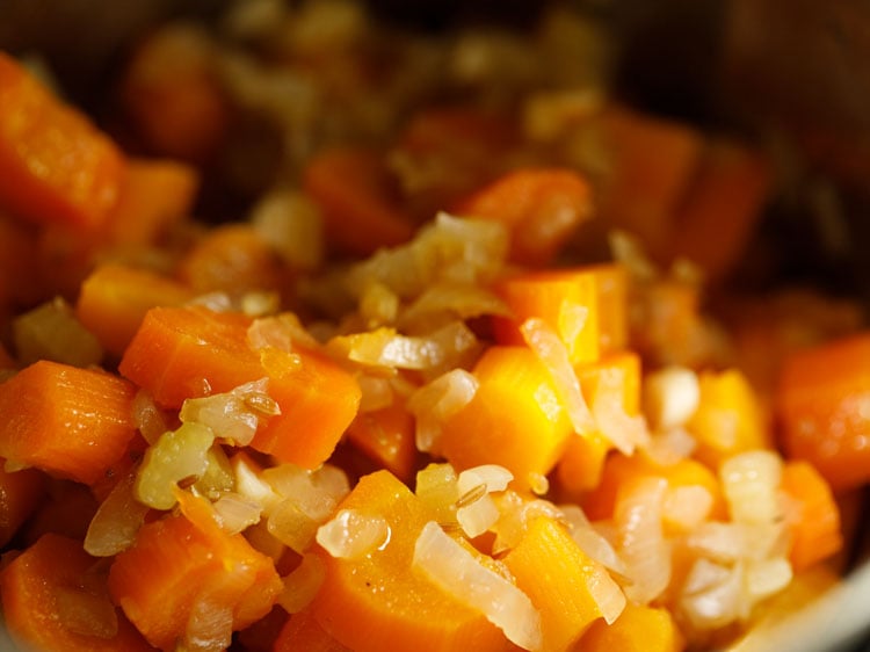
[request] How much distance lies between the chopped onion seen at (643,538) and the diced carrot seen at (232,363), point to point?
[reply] Measured in 3D, the distance from the chopped onion seen at (643,538) to the diced carrot seen at (232,363) is 43 millimetres.
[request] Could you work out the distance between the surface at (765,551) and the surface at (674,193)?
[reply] The estimated distance from the surface at (674,193) to the surface at (765,551) is 56 millimetres.
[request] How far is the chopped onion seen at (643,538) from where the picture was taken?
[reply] Relative to the camera, the chopped onion seen at (643,538) sits at a depth of 150 millimetres.
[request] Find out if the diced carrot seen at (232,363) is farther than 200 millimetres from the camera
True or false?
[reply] False.
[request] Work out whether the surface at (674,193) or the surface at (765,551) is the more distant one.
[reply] Of the surface at (674,193) and the surface at (765,551), the one with the larger depth is the surface at (674,193).
